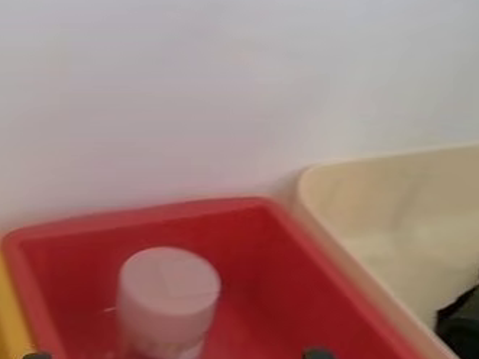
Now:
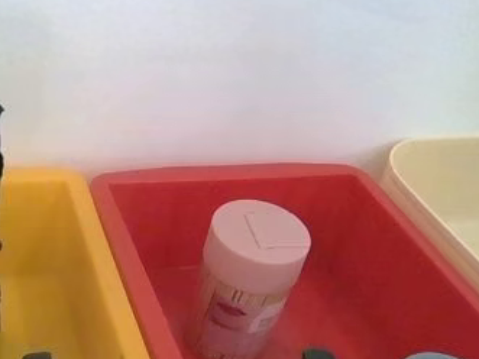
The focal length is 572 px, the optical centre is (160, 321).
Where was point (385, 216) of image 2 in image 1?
[296, 246]
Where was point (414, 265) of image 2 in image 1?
[326, 294]
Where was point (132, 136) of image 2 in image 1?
[38, 192]
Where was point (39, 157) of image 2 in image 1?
out of view
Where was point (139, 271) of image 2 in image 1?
[53, 330]
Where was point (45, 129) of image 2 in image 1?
out of view
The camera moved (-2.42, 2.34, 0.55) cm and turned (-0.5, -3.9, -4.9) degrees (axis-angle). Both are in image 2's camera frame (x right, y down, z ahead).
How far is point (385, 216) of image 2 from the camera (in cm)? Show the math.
Match in image 1: (296, 246)
Lens distortion: small
Corrected for the turn = (296, 246) rotated by (0.5, 3.9, 4.9) degrees = (344, 253)
Shift in x = 344 − 385 = -41 px
Pixels from centre = 344 − 160 = 184 px
Depth = (focal length × move right − pixels from centre × move ahead) ÷ shift = (572 × (-2.42) − 184 × 0.55) ÷ (-41) = (-1384.24 − 101.2) ÷ (-41) = -1485.44 ÷ (-41) = 36.2 cm
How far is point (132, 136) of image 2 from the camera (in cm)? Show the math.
Match in image 1: (38, 192)
Lens distortion: small
Corrected for the turn = (38, 192) rotated by (0.5, 3.9, 4.9) degrees = (89, 180)
Shift in y = 180 − 136 = 44 px
Pixels from centre = 180 − 321 = -141 px
Depth = (focal length × move down − pixels from centre × move ahead) ÷ shift = (572 × 2.34 − (-141) × 0.55) ÷ 44 = (1338.48 − (-77.55)) ÷ 44 = 1416.03 ÷ 44 = 32.2 cm
